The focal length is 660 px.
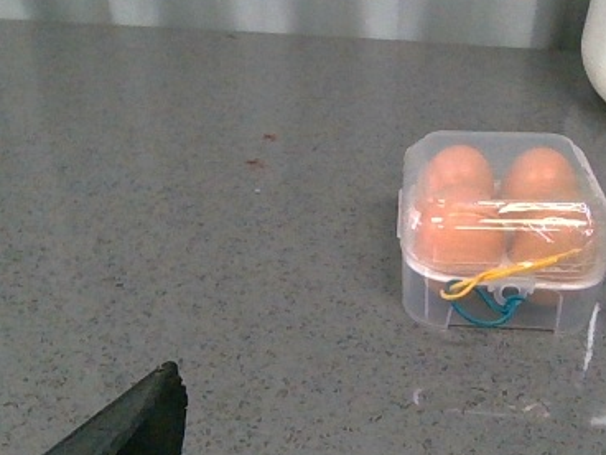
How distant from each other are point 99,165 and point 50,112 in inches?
4.63

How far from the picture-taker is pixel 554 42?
28.55 inches

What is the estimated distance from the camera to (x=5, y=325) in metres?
0.328

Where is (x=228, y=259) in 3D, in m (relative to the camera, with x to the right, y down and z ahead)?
(-0.040, 0.018, 0.370)

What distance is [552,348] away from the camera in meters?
0.299

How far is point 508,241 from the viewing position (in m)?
0.293

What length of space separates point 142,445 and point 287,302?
25.1cm

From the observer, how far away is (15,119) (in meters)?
0.549

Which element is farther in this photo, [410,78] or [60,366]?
[410,78]

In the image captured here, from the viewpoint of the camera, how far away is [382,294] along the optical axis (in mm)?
339

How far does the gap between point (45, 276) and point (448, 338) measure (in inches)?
8.35

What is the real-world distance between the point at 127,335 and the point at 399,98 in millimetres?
361

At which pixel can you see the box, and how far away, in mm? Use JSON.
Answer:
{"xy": [509, 231], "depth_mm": 292}

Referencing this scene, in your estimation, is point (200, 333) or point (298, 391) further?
point (200, 333)

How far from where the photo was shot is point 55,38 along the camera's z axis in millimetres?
751

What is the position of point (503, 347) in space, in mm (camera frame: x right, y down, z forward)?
(95, 57, 301)

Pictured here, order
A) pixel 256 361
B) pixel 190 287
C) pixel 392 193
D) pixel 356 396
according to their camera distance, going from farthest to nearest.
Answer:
pixel 392 193, pixel 190 287, pixel 256 361, pixel 356 396

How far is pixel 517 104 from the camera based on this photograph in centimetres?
57.8
